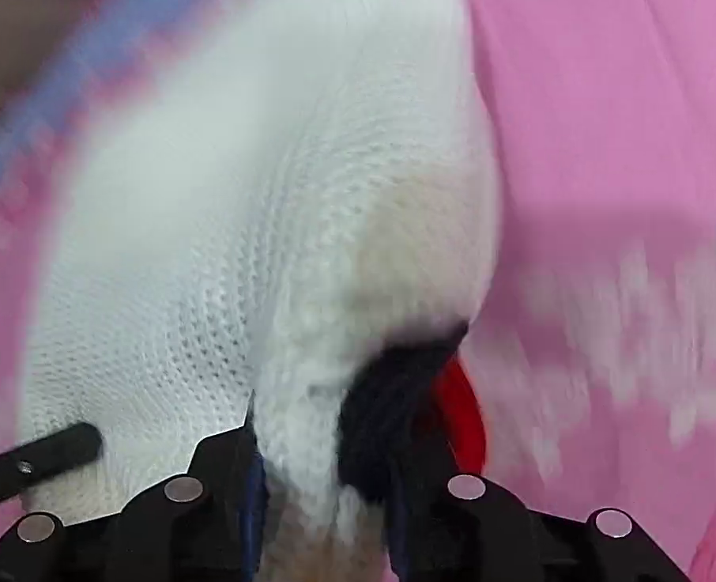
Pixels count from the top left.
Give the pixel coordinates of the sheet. [713, 61]
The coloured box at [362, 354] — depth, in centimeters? Not in the image
